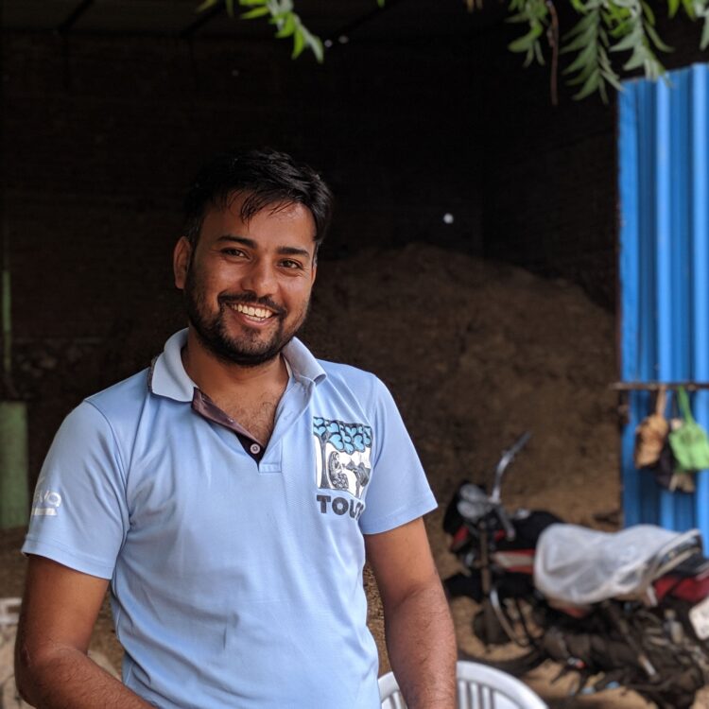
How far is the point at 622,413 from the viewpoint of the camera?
17.3 feet

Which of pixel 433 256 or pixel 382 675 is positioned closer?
pixel 382 675

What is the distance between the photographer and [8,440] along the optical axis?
9109 millimetres

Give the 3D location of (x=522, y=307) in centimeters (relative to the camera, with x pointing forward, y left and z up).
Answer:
(902, -137, 38)

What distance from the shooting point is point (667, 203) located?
5.44 meters

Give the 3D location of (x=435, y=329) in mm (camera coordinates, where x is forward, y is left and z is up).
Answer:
(8891, -652, 202)

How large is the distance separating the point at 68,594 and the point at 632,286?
14.6ft

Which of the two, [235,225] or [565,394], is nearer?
[235,225]

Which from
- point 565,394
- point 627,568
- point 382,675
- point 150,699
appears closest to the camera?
point 150,699

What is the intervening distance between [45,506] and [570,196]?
28.4 feet

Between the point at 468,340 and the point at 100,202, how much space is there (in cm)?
382

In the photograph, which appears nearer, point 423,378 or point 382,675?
point 382,675

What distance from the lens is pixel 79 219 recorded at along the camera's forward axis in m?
10.2

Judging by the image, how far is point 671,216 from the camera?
5430 millimetres

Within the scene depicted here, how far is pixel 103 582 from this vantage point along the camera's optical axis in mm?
1396

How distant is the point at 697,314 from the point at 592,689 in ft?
6.01

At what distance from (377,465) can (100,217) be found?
913 centimetres

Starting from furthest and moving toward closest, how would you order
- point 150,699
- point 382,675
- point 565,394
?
1. point 565,394
2. point 382,675
3. point 150,699

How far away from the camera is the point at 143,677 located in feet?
4.60

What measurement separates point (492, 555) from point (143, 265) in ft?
21.4

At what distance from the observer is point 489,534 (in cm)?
476

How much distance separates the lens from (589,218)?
934 centimetres

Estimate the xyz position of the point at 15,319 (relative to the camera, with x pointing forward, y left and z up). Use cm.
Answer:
(988, 304, 31)
